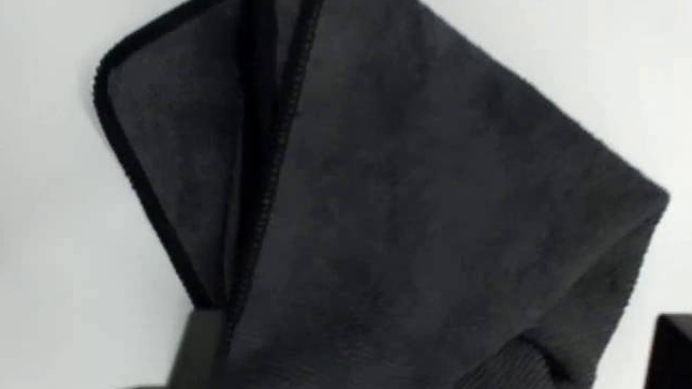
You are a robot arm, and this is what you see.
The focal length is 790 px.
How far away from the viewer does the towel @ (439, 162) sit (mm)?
293 millimeters
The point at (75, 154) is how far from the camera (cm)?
29.3 centimeters
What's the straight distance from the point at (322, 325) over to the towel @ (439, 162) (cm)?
7.3 centimeters
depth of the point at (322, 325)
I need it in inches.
11.2 inches
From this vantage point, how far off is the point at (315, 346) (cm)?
28.1 centimeters
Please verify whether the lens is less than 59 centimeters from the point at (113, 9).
Yes
